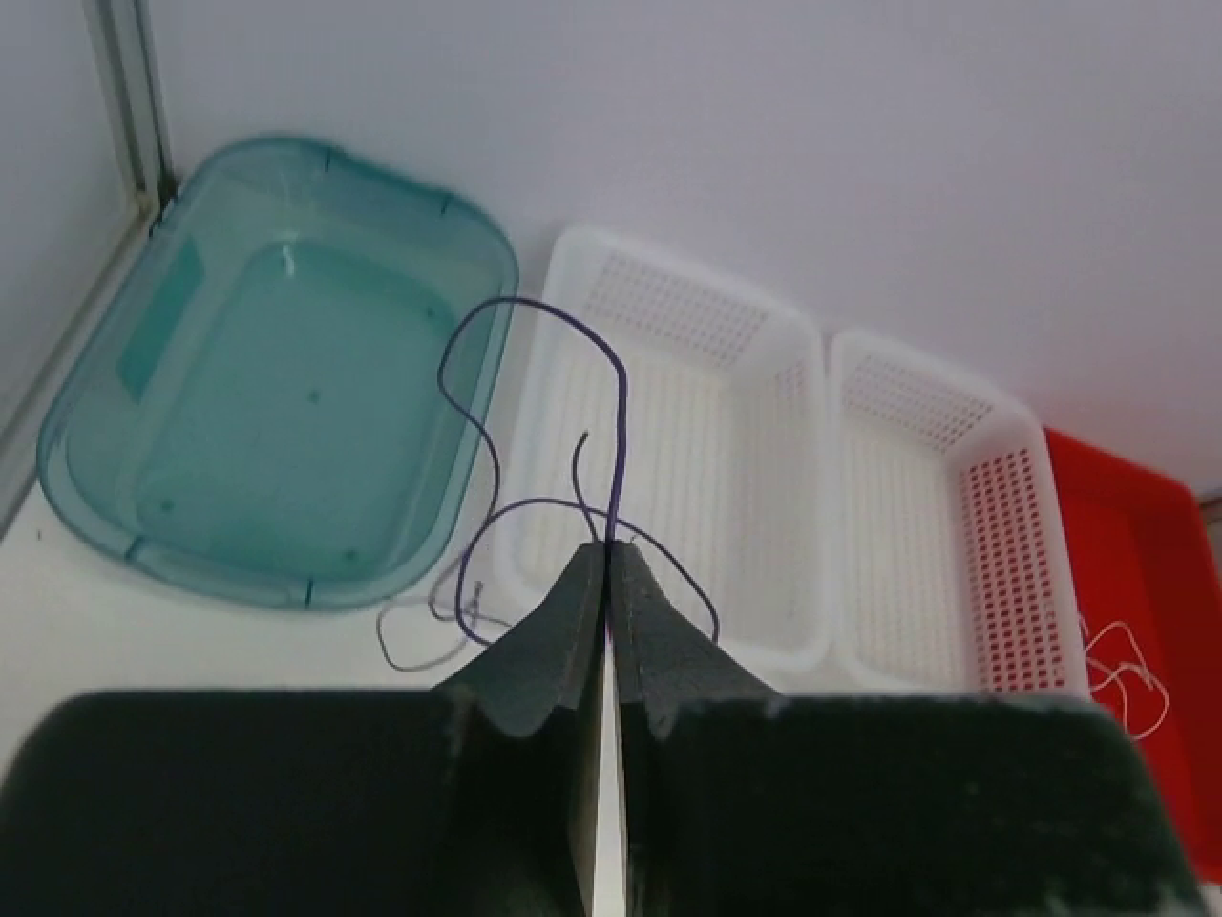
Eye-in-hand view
[INFO] the teal tray at pixel column 252, row 440 width (real): 26.3 cm
